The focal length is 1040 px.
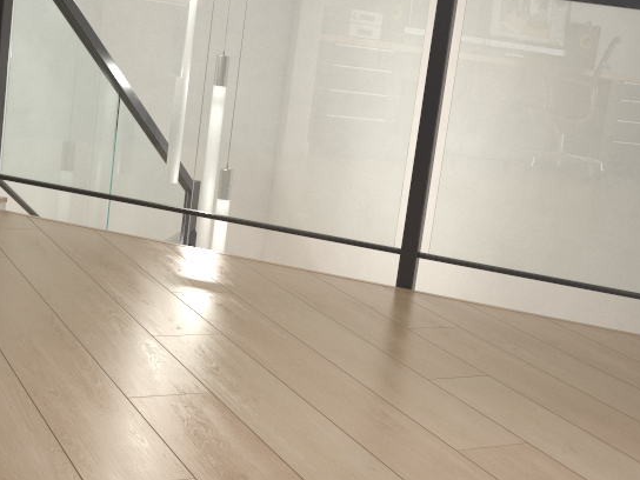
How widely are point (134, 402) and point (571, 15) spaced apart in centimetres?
177

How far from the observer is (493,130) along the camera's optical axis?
317 centimetres

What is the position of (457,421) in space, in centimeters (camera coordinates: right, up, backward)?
(29, -38, -219)

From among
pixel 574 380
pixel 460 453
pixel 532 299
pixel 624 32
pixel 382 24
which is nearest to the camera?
pixel 460 453

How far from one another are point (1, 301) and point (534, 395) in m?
1.32

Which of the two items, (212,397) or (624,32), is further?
(624,32)

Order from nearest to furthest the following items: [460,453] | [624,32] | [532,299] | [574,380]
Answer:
[460,453], [574,380], [624,32], [532,299]

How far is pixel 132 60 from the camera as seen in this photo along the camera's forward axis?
349cm

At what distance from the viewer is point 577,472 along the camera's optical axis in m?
2.00

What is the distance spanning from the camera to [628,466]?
206 cm

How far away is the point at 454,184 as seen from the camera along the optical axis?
10.6 feet

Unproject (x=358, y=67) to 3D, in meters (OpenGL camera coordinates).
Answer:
(0.12, 0.54, -3.27)

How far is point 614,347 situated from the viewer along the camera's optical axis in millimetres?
2925

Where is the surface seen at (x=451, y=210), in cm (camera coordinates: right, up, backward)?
(41, 9, -325)

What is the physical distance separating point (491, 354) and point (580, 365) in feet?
0.78

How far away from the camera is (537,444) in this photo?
2120 mm

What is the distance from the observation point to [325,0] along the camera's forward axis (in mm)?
3264

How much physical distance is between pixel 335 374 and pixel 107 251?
3.83ft

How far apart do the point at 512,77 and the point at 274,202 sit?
869 mm

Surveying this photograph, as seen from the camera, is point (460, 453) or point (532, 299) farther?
point (532, 299)

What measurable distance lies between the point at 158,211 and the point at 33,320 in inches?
103

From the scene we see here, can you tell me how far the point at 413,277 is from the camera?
329cm

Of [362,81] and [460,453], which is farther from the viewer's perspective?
[362,81]
